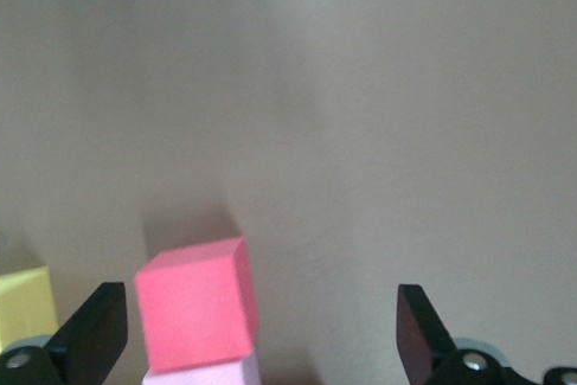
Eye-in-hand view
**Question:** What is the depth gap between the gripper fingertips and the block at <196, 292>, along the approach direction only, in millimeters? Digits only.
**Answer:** 102

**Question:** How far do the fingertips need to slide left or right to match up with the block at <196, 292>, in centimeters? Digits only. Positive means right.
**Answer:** -5

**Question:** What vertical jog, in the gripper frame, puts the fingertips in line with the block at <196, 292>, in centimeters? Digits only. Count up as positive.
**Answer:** -4

